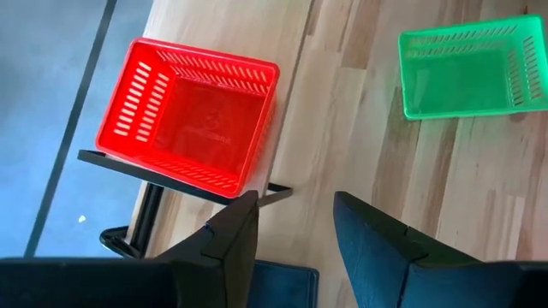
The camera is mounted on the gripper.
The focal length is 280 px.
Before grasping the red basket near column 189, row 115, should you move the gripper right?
no
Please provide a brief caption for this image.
Gripper above two plastic baskets
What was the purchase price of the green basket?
The price of the green basket cannot be determined from the photo.
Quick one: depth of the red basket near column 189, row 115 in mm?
300
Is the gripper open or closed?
It is open.
